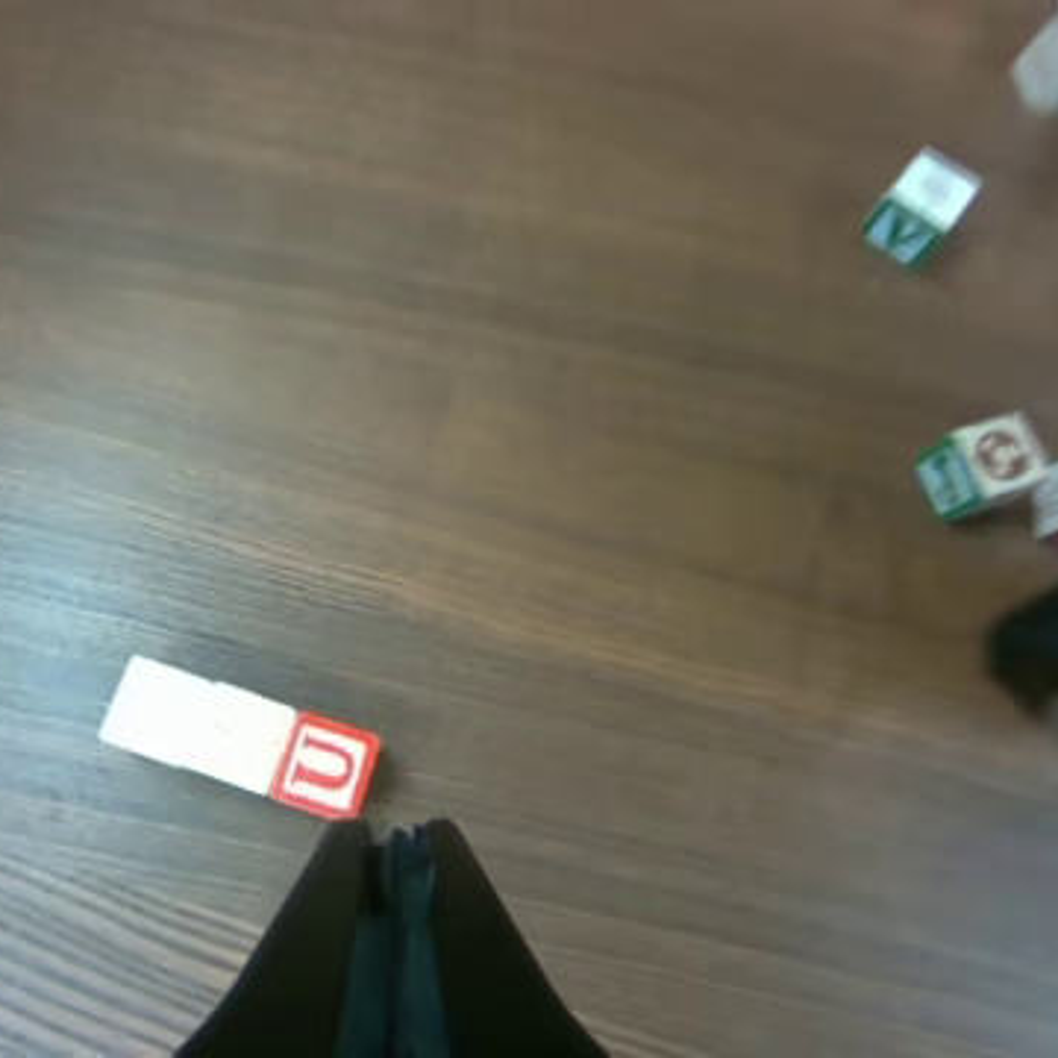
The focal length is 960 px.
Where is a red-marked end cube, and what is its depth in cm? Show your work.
Location: (321, 783)
Opposite edges: (311, 813), (341, 723)
Span in the image = √((341 − 311)² + (813 − 723)²) = 95 px
Real span ≈ 3.1 cm
Depth = focal length × real span / span in the image = 960 × 3.1 / 95 = 31.3 cm
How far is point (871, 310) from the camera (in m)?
0.42
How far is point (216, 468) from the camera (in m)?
0.38
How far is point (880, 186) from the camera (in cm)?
44.5
